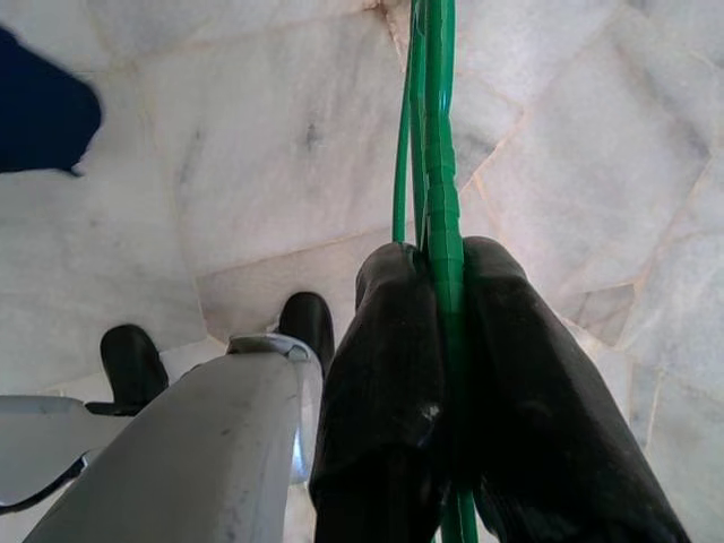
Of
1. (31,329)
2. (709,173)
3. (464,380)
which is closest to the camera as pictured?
(464,380)

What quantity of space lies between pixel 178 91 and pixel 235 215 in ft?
0.64

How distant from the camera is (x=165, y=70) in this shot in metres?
0.65

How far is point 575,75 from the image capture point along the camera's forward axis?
0.71 m

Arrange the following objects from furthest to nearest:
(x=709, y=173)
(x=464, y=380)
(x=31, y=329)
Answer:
(x=709, y=173), (x=31, y=329), (x=464, y=380)

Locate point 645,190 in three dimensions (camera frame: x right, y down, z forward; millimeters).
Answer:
(443, -120, 713)

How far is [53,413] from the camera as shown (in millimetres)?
370

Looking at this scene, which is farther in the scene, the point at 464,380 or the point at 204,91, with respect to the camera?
the point at 204,91

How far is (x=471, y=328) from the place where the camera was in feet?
0.23

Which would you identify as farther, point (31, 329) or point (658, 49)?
point (658, 49)

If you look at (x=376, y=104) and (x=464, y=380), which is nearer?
(x=464, y=380)

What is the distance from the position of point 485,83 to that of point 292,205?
0.35 meters

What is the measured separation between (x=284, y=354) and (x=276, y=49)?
540mm

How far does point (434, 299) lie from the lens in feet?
0.23

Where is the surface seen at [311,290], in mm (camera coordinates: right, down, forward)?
(-73, 33, 655)

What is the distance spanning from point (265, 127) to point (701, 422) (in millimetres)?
807

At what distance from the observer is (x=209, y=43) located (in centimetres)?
65.4

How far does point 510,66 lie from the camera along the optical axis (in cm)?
69.8

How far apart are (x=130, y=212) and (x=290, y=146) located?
24.2 centimetres

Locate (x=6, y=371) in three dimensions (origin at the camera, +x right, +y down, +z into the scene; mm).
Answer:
(-489, 143, 624)

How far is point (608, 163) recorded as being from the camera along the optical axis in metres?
0.71

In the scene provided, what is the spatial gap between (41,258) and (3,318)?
3.73 inches

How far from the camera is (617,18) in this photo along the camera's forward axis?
0.72 meters
